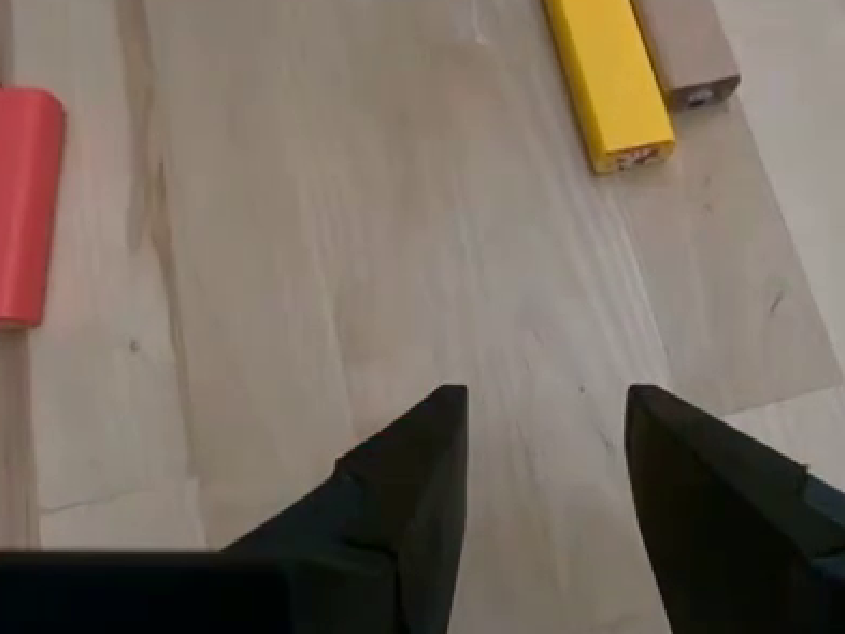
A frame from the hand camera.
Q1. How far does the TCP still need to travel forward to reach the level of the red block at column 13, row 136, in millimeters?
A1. 119

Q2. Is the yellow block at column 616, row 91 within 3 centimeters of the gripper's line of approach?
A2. No.

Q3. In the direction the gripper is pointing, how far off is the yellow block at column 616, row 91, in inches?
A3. 5

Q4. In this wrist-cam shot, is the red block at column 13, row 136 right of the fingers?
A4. No.

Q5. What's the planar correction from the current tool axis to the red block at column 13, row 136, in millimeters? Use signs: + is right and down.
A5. (-157, -25)

